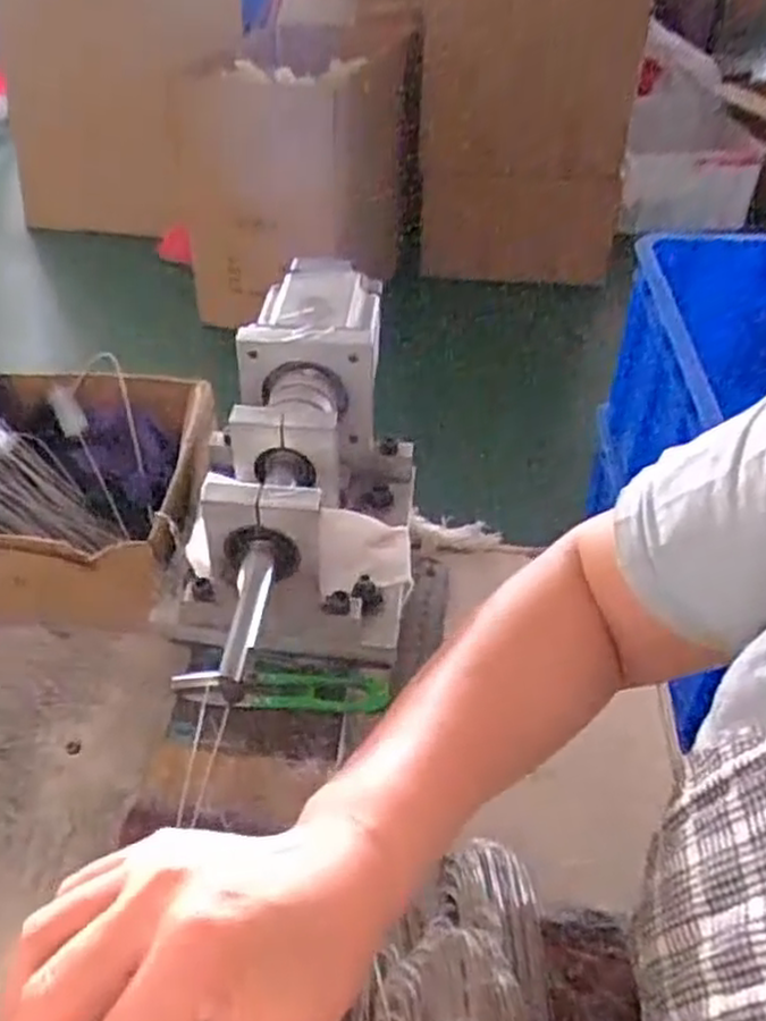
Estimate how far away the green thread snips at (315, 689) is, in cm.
49.0
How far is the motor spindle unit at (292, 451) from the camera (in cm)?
51.3
